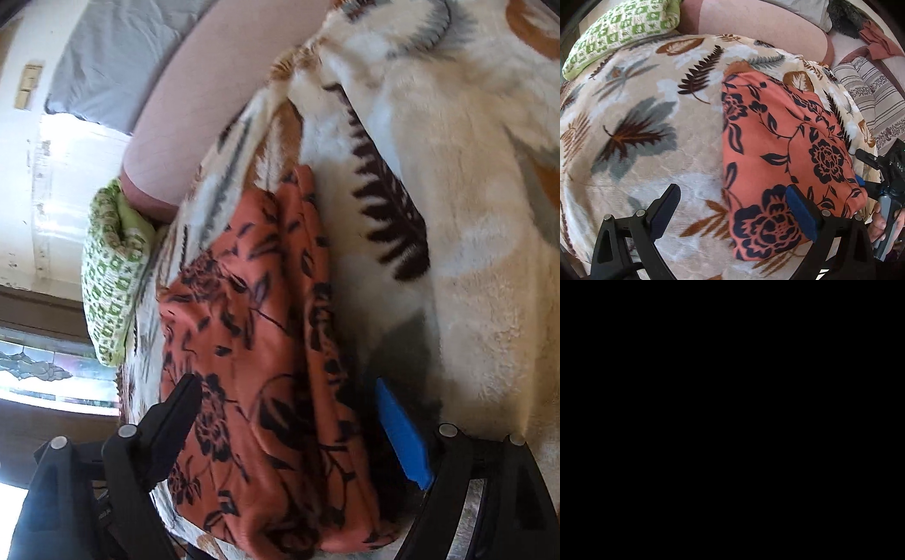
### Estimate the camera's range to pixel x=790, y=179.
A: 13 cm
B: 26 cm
A

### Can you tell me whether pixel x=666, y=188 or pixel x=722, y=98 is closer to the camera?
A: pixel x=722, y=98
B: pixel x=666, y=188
B

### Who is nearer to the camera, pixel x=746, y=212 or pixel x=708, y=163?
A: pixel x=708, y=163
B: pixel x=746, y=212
B

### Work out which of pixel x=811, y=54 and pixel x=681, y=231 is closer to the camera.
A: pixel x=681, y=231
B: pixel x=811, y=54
A

